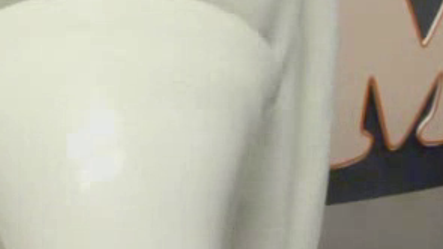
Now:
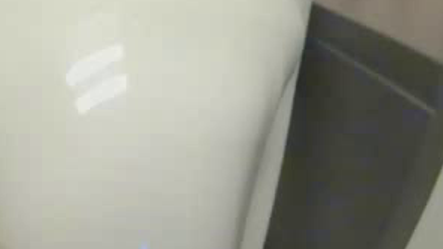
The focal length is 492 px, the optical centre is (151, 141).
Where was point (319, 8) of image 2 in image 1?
out of view
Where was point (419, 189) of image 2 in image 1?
out of view
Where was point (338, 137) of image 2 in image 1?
out of view
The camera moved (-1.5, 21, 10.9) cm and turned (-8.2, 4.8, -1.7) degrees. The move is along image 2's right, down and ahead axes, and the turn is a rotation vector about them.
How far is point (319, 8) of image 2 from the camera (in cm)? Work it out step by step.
Match in image 1: out of view, so can't triangulate
Estimated depth ≈ 17.2 cm
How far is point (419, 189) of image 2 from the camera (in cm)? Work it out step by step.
Match in image 1: out of view, so can't triangulate
Estimated depth ≈ 15.5 cm
